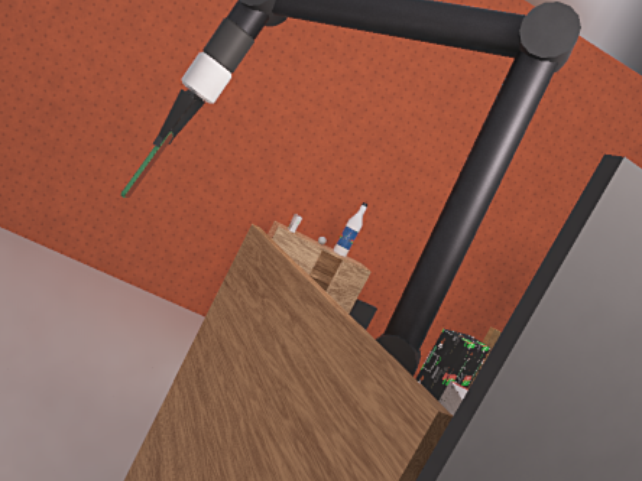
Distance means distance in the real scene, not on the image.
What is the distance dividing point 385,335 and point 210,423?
351 mm

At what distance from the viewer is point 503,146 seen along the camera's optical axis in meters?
0.835

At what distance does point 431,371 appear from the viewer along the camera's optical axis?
125.8 centimetres

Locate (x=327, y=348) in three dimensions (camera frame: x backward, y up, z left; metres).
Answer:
(-0.726, -0.140, -0.008)

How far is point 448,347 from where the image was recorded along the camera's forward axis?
4.097 ft

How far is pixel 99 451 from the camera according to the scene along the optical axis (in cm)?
164.5

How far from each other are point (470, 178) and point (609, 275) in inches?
14.83

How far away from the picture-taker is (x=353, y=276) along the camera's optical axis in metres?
2.861

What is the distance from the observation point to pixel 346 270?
279.5 cm

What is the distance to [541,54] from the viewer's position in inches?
32.03

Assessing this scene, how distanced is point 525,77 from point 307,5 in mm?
355

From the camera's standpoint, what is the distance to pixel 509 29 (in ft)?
2.749

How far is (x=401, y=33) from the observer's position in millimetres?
898

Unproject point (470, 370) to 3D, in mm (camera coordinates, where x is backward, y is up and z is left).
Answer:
(-1326, -302, -346)

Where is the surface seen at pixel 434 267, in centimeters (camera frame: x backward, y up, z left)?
(-84.8, -4.1, -16.7)

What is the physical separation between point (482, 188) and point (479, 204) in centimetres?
2.3
